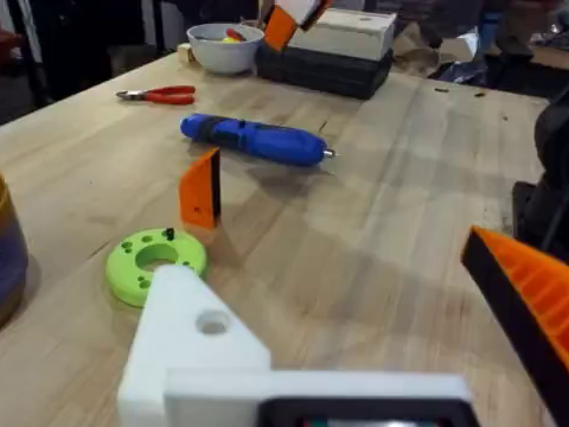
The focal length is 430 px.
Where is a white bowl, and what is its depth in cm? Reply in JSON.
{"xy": [223, 48], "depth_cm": 79.2}
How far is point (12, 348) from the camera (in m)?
0.33
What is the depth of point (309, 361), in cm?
33.2
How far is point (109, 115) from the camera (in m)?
0.68
